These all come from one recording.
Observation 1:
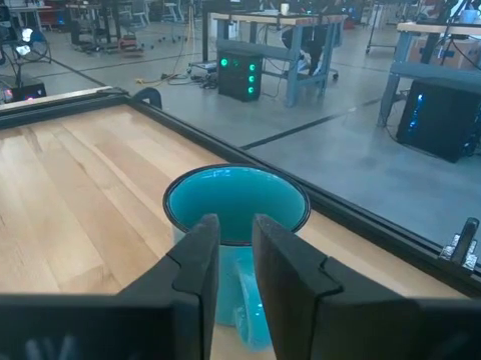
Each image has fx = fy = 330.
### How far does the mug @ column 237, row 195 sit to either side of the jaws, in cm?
2.2 to the right

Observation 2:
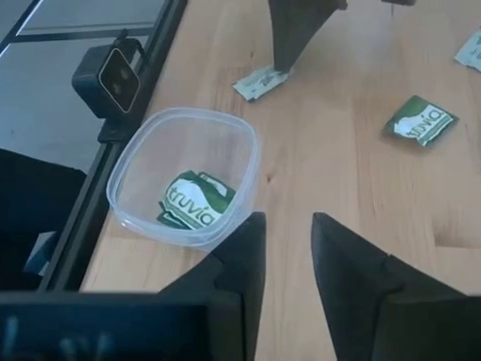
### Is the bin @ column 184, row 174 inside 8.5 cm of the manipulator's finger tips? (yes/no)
no

